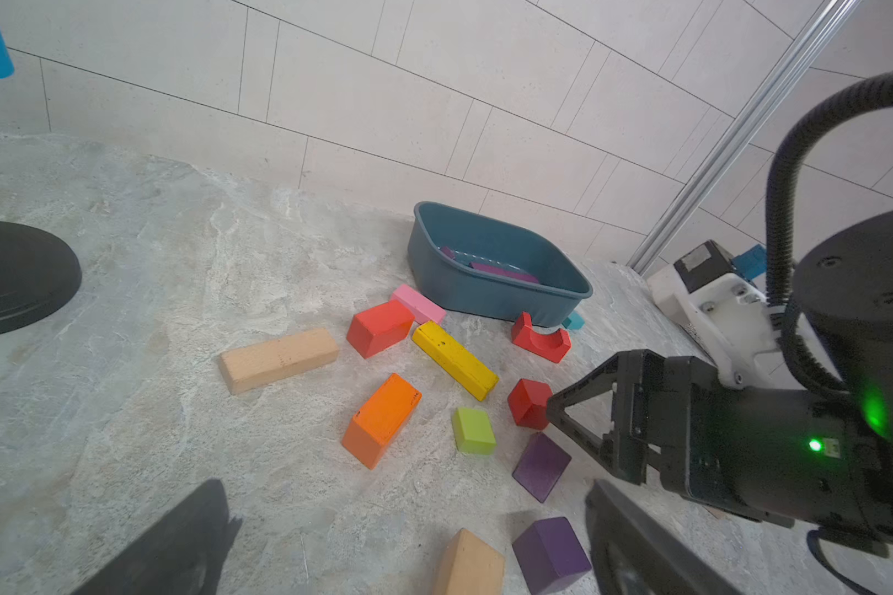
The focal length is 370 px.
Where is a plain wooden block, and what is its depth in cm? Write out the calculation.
Location: (285, 357)
Edges: (223, 375), (332, 339)
Size in the image = sqrt((332 - 223)**2 + (375 - 339)**2) = 115 px
Physical size ~ 9.1 cm
Depth = focal length * physical size / size in the image = 370 * 9.1 / 115 = 29.3 cm
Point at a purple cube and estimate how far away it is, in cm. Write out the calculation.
Location: (542, 462)
Edges: (526, 488), (554, 443)
Size in the image = sqrt((554 - 526)**2 + (488 - 443)**2) = 53 px
Physical size ~ 4.6 cm
Depth = focal length * physical size / size in the image = 370 * 4.6 / 53 = 32.1 cm
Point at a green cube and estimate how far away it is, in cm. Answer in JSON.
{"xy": [472, 430], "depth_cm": 31.3}
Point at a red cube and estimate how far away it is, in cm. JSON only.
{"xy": [528, 400], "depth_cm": 35.2}
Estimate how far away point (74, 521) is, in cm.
18.9
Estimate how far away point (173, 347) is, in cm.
28.9
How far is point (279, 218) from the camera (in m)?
0.499
